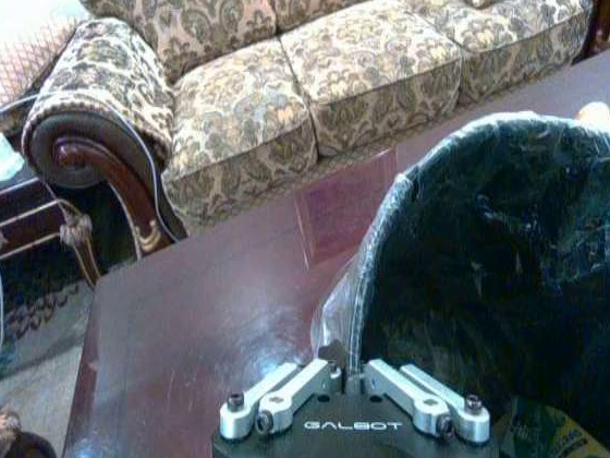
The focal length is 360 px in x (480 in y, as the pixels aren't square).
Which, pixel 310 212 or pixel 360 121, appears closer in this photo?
pixel 310 212

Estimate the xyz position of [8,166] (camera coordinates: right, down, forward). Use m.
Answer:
(-0.983, -0.155, 1.225)

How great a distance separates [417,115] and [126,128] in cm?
98.1

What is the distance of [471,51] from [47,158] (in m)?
1.405

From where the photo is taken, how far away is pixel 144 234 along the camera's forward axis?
1.308 m

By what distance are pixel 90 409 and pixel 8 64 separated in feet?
3.987

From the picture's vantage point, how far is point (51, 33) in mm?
1455

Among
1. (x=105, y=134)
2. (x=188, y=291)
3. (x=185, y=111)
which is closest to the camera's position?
(x=188, y=291)

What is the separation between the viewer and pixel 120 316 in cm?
76.9

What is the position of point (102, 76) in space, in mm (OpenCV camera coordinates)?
(-658, -373, 1193)

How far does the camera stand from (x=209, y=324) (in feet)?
2.301

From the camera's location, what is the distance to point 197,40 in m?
1.552

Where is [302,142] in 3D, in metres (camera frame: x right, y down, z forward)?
(-0.007, -0.227, 1.235)

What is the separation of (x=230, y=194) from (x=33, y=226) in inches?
28.03

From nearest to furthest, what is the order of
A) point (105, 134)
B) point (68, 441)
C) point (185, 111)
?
point (68, 441) < point (105, 134) < point (185, 111)

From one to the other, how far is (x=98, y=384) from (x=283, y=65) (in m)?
1.064

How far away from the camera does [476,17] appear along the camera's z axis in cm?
128.6

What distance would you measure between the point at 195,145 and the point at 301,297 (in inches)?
27.93

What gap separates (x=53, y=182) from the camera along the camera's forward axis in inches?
45.04

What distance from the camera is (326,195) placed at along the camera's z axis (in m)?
0.846

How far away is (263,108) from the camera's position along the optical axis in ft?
4.061

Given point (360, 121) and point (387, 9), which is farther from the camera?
point (387, 9)
